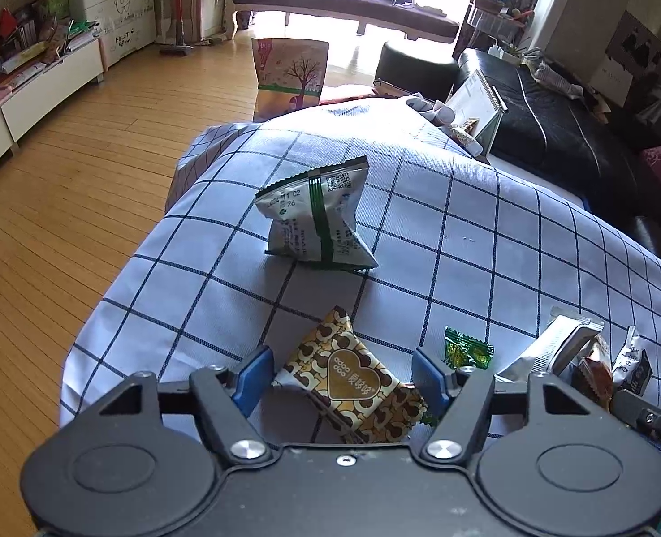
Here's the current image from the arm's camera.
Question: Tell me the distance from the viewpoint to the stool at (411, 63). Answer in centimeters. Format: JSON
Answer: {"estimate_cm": 124.7}

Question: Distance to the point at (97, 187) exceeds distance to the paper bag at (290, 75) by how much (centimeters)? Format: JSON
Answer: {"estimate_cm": 39.9}

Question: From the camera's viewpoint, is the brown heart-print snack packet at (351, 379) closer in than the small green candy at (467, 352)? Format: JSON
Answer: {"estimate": true}

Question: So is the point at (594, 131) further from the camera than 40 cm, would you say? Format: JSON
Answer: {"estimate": true}

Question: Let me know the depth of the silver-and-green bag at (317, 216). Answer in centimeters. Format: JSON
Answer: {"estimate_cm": 16.1}

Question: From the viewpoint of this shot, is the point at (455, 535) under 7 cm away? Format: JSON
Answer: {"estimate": true}

